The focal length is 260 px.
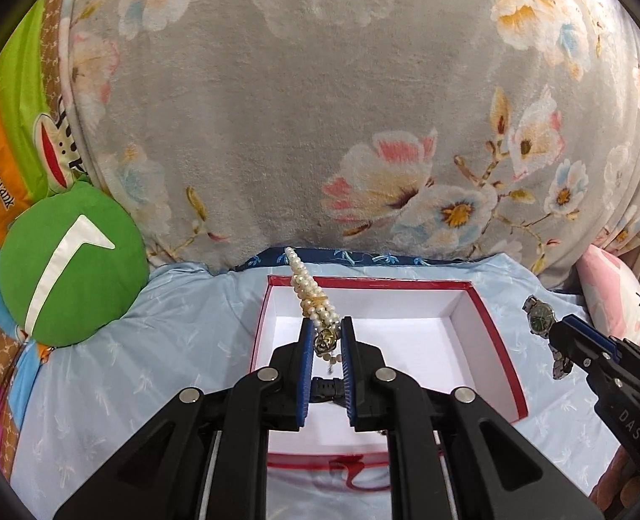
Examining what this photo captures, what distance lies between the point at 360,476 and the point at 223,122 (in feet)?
1.628

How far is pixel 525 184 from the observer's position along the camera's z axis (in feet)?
1.263

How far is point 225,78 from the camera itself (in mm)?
265

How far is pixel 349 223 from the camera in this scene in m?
0.458

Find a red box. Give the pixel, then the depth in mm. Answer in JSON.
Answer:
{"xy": [500, 345], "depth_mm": 284}

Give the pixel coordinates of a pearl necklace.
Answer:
(309, 289)

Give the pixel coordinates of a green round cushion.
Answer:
(70, 274)

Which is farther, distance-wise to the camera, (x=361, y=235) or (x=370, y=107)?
(x=361, y=235)

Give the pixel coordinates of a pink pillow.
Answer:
(612, 287)

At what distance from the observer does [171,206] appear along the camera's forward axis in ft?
1.336

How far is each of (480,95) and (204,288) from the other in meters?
0.571

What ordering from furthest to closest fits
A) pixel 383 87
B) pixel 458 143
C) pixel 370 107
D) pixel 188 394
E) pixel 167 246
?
pixel 167 246
pixel 458 143
pixel 370 107
pixel 383 87
pixel 188 394

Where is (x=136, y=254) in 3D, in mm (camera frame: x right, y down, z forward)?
(-380, -11, 437)

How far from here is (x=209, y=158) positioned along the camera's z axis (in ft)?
1.149

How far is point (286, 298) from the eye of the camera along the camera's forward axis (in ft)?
1.298

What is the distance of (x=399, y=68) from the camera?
257 mm

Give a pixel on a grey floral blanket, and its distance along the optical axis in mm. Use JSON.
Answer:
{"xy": [326, 131], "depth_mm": 329}

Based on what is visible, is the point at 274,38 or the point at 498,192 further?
the point at 498,192

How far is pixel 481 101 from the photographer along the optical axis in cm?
28.2

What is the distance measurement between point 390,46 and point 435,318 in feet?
1.451

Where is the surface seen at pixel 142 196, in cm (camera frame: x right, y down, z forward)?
(-33.1, -11.7, 38.9)

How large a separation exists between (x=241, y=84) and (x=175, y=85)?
10.2 cm
